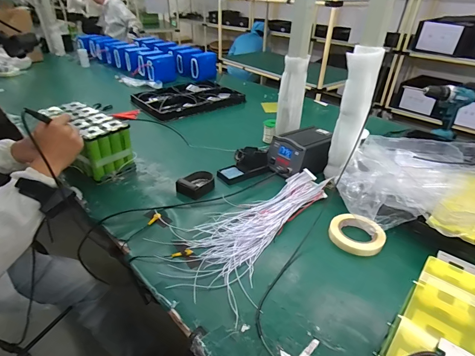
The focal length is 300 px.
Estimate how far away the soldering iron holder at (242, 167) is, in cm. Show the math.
Endpoints: (216, 174), (267, 154)
Real size ~ 16.3 cm
Size in pixels = sqrt((267 - 216)**2 + (174 - 154)**2) = 55 px
Depth = focal length * real size / size in pixels = 300 * 16.3 / 55 = 88.9 cm
